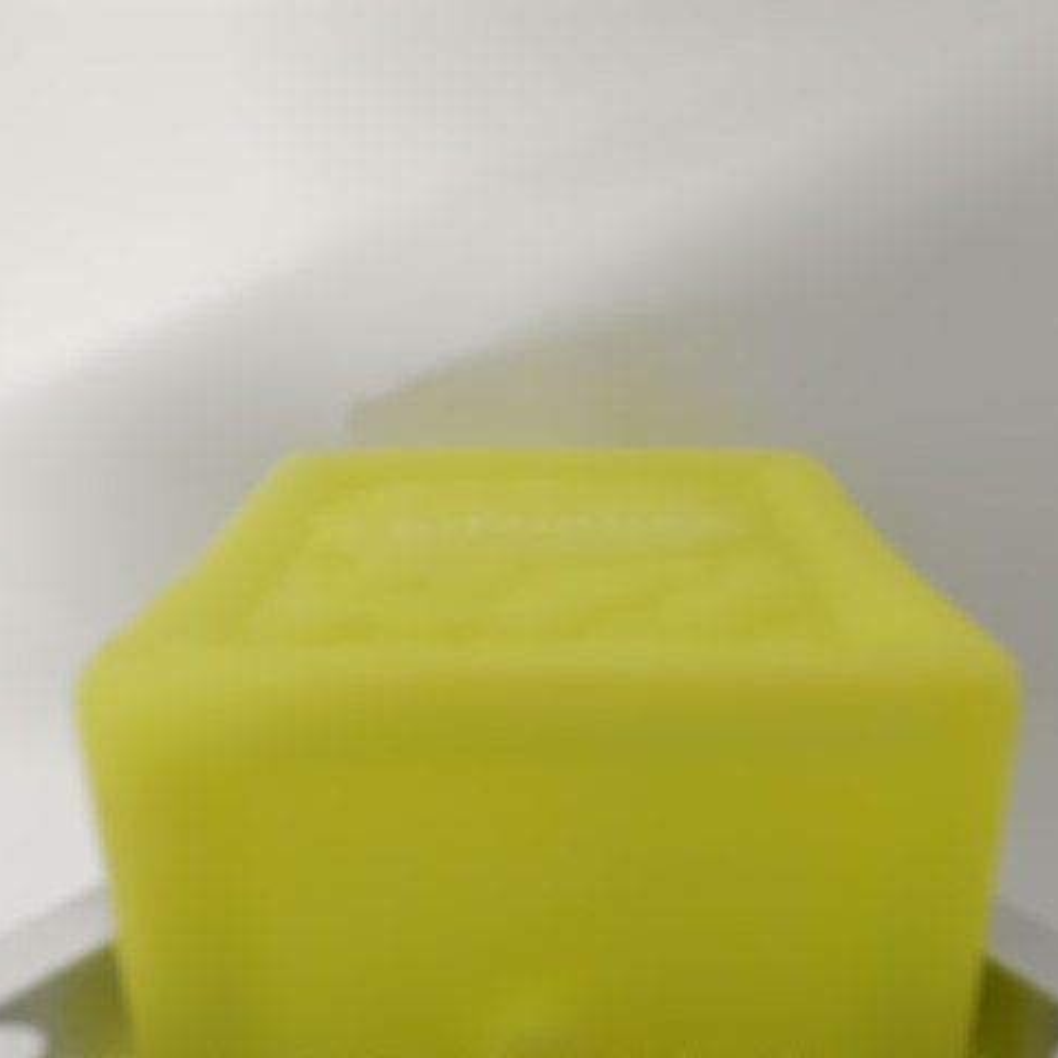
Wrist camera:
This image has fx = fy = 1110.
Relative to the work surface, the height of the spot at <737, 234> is 0.0 centimetres.
